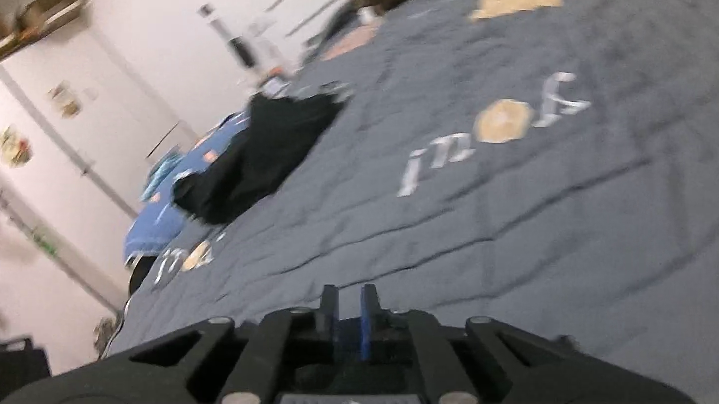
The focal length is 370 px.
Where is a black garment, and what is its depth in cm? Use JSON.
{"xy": [259, 158], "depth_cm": 57.9}
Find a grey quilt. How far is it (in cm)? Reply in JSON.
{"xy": [606, 225], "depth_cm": 19.1}
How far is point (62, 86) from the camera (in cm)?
166.5
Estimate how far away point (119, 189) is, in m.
1.85
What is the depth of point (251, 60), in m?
1.89
